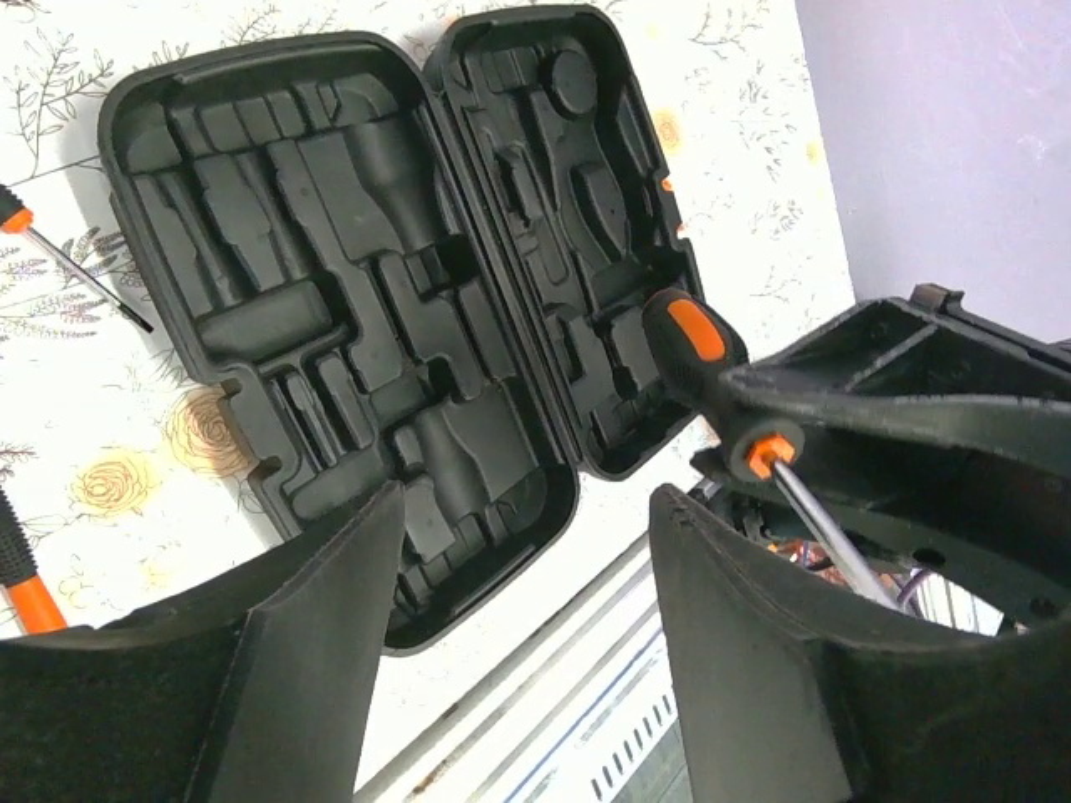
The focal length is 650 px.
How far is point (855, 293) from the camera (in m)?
0.703
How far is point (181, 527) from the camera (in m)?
0.255
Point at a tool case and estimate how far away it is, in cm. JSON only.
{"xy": [407, 260], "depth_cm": 30.3}
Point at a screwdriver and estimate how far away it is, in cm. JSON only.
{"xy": [693, 342], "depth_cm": 22.4}
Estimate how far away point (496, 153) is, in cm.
33.1
